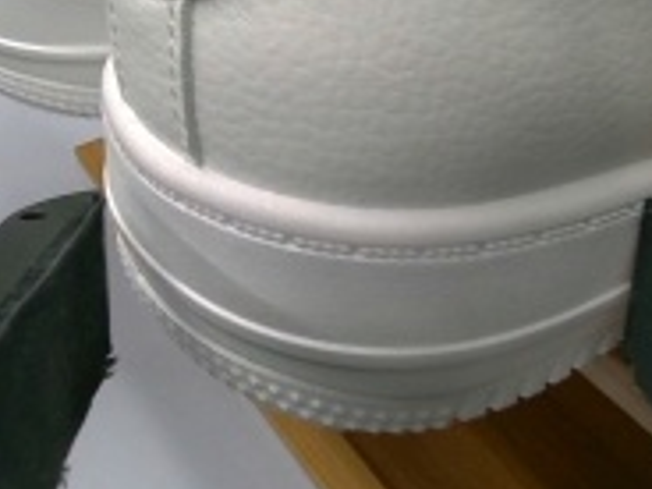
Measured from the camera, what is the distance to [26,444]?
0.247 ft

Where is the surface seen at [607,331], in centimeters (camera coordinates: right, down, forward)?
(4.6, 1.4, 12.9)

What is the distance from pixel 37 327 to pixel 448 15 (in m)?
0.061

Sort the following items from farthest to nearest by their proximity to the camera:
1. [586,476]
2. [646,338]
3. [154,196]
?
1. [586,476]
2. [154,196]
3. [646,338]

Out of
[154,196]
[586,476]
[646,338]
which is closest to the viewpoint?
[646,338]

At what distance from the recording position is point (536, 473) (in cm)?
31.7

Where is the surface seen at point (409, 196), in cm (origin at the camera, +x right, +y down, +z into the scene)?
(1.1, -0.7, 10.8)

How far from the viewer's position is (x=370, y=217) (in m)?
0.109

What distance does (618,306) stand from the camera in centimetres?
11.2

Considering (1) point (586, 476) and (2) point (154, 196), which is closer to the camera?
(2) point (154, 196)

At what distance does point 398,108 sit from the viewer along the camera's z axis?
100 mm

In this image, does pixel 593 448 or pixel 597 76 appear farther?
pixel 593 448

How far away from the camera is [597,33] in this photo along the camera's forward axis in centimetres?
10.1

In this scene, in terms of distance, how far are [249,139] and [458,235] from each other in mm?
33

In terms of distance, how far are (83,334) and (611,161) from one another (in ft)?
0.247

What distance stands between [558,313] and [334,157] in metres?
0.039

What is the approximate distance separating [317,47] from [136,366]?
288 millimetres

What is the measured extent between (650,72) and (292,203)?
53mm

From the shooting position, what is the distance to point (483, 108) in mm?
101

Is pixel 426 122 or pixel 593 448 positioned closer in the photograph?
pixel 426 122

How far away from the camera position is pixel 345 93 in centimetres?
10.0

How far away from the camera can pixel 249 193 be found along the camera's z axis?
0.368 ft

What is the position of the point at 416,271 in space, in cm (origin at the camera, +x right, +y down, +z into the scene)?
(1.3, 0.4, 11.3)
